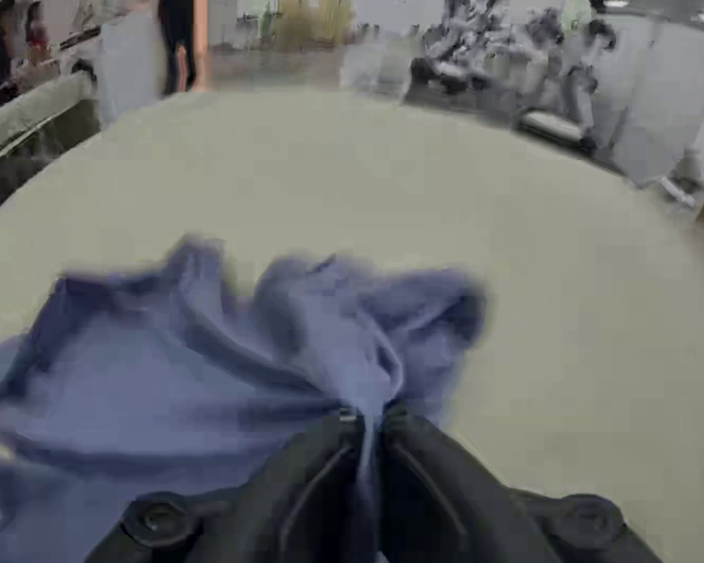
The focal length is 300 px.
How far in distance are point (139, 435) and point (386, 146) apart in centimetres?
49.9

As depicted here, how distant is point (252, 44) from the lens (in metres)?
4.883

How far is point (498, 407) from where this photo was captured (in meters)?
0.185

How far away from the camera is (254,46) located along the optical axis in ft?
16.200

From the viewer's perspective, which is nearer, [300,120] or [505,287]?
[505,287]

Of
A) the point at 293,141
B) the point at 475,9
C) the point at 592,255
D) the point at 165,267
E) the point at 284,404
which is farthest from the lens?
the point at 475,9

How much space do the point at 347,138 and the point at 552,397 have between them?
47.4cm

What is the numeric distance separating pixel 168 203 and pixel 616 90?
3999mm

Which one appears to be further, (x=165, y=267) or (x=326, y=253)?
(x=326, y=253)

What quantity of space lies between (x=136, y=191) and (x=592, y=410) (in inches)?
21.62

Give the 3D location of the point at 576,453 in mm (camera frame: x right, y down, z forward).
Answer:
(160, 130, 157)

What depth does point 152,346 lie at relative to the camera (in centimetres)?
16.7

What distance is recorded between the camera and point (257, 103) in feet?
1.991

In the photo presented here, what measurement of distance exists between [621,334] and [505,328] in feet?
0.522

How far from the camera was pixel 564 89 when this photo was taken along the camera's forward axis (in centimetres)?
168.9

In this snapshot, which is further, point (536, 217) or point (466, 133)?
point (466, 133)

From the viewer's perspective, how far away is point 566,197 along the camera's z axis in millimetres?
452

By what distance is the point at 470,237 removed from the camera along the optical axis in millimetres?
317

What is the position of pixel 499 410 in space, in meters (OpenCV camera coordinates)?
(0.101, 0.092, 0.183)

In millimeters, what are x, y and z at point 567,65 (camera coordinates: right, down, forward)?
(1596, -1616, 1471)

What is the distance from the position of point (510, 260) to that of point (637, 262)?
29.0cm

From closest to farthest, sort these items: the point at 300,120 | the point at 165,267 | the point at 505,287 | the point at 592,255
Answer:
the point at 165,267 < the point at 505,287 < the point at 592,255 < the point at 300,120

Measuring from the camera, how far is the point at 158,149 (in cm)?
41.4
